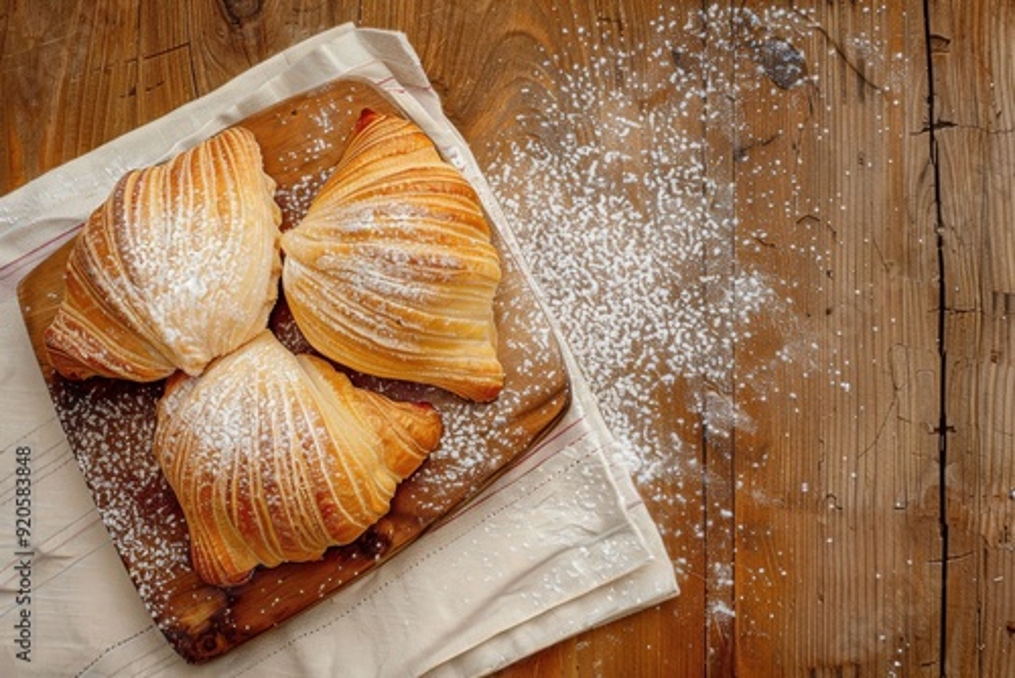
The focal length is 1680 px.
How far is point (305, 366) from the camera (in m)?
0.662
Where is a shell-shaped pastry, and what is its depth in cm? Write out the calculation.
Pixel: (398, 264)
Edge pixels: (362, 114), (439, 386)
Size in pixels = √((439 − 362)² + (386 − 114)²) = 283 px
Actual size ≈ 11.0 cm
Depth = focal length × actual size / size in pixels = 1680 × 11.0 / 283 = 65.3 cm
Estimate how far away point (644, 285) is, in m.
0.726
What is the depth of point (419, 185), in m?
0.656
